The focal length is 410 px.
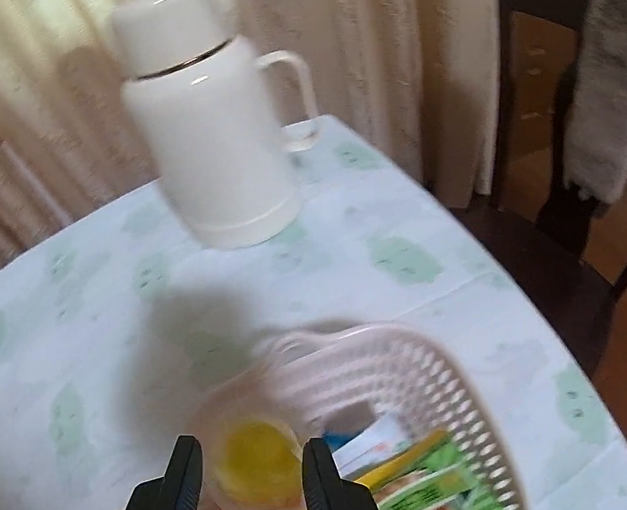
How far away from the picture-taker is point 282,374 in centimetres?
22.6

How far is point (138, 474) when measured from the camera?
25.3cm

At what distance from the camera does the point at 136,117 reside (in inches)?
11.78

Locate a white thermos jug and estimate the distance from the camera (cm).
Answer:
[208,138], 31.1 cm

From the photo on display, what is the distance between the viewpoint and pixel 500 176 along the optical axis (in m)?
0.798

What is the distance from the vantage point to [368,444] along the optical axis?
20.5 centimetres

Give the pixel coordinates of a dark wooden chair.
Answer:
(565, 1)

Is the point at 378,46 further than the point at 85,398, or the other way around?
the point at 378,46

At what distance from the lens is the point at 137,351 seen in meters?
0.330

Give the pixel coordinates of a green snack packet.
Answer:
[440,503]

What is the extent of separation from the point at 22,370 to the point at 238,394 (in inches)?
11.45

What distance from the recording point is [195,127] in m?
0.301

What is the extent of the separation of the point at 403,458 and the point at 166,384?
202 millimetres

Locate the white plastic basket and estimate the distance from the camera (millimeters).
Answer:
(460,377), 205 millimeters

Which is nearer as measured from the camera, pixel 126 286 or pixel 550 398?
pixel 550 398

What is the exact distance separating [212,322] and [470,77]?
1.022 meters

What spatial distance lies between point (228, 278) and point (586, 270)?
706 millimetres

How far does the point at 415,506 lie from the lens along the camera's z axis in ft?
0.553

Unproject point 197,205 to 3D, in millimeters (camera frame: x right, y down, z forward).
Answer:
(-104, -47, 364)

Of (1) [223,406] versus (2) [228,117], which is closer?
(1) [223,406]

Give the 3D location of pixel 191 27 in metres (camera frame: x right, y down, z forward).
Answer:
(-0.079, -0.173, 0.260)
